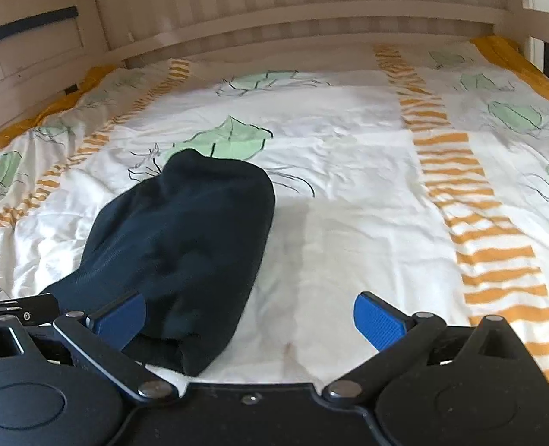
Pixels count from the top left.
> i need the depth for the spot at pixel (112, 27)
About 1.205 m
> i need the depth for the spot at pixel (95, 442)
About 0.037 m
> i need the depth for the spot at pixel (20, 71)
About 0.844 m
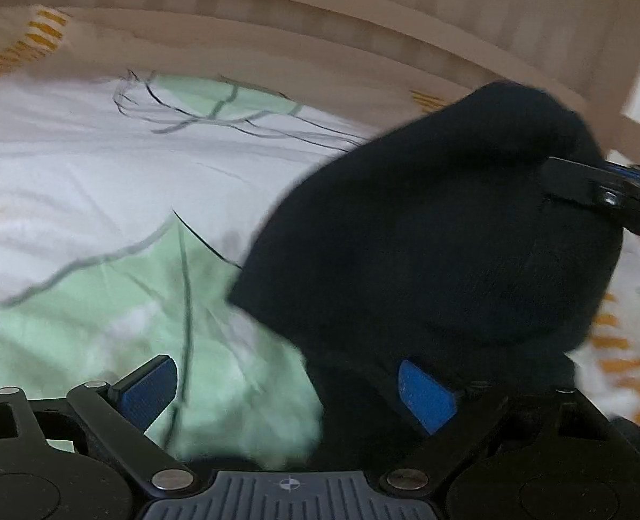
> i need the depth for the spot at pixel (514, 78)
About 0.872 m
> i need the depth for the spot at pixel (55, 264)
About 0.219 m
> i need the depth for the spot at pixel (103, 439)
About 0.067 m
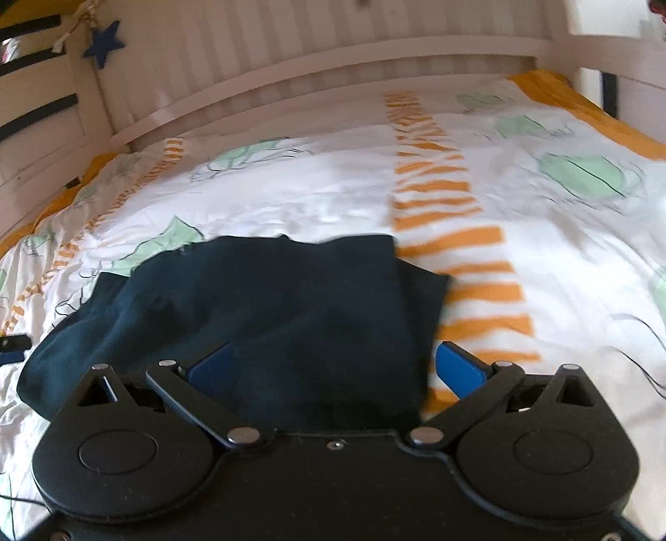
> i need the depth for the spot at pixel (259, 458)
About 0.050 m
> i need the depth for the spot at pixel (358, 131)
About 0.617 m
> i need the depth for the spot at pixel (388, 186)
About 0.378 m
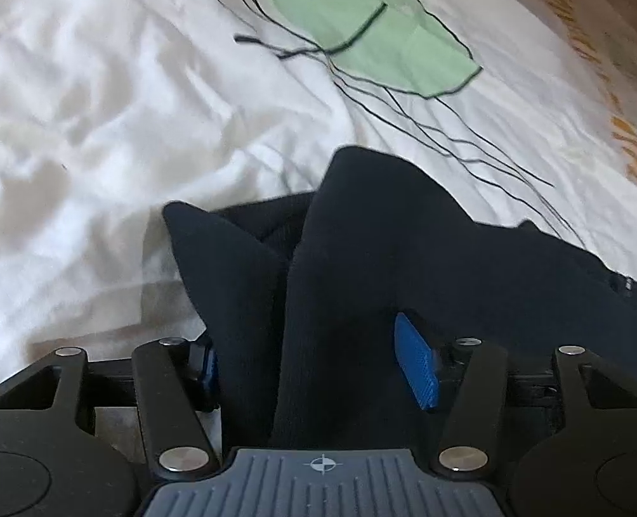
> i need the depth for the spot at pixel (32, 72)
About 0.158 m
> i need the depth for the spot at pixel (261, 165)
About 0.200 m
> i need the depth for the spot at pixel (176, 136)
About 0.182 m
